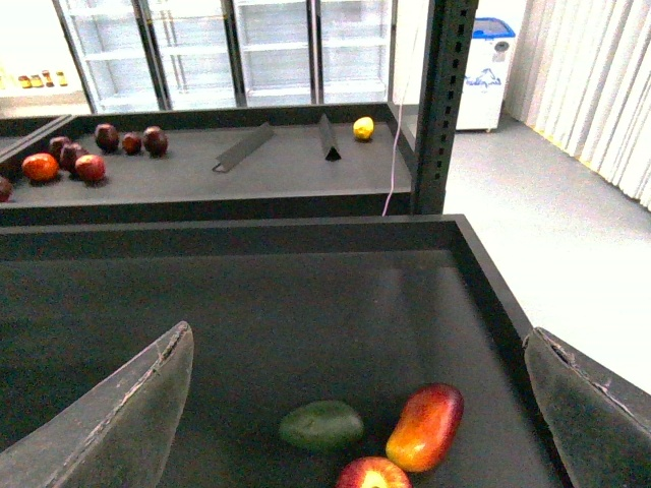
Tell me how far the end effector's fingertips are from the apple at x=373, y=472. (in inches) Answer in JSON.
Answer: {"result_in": 14.5}
